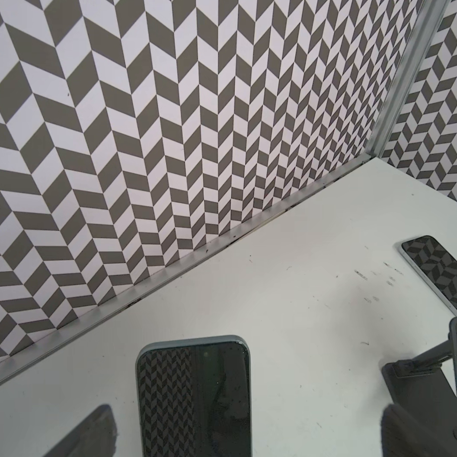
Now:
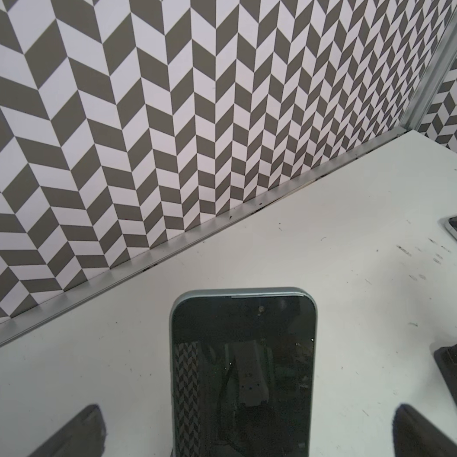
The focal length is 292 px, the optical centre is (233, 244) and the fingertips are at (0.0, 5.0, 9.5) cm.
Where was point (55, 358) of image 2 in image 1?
[50, 390]
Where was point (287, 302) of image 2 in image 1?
[229, 345]
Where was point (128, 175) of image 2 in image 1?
[110, 228]
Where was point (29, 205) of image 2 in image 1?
[25, 262]
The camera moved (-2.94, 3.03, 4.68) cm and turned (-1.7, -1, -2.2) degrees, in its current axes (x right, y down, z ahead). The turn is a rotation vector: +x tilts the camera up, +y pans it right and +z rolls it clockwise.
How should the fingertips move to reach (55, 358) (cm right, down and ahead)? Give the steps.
Match in image 1: (50, 390)
Lens distortion: small, but non-square pixels can throw off triangulation
Estimated depth ≈ 26.0 cm
Right of the camera ≈ -16.1 cm
Down from the camera ≈ 9.6 cm
From the fingertips = (right, down, depth) - fingertips = (-16.1, 9.6, 26.0) - (0.0, 5.0, 9.5) = (-16.1, 4.6, 16.5) cm
Between the fingers? no
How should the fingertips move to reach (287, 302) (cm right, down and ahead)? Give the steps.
Match in image 1: (229, 345)
Lens distortion: small
Corrected for the turn = (229, 345) rotated by (1.7, 1, 2.2) degrees = (230, 335)
Disparity in x = 230 - 287 = -57 px
Pixels from centre = 230 - 233 = -3 px
Depth = (focal length × move right - pixels from centre × move ahead) / disparity = (292 × (-2.94) - (-3) × 4.68) / (-57) = (-858.48 - (-14.04)) / (-57) = -844.44 / (-57) = 14.8 cm
Right of the camera ≈ 2.7 cm
Down from the camera ≈ 2.7 cm
From the fingertips = (right, down, depth) - fingertips = (2.7, 2.7, 14.8) - (0.0, 5.0, 9.5) = (2.7, -2.3, 5.3) cm
Between the fingers? no
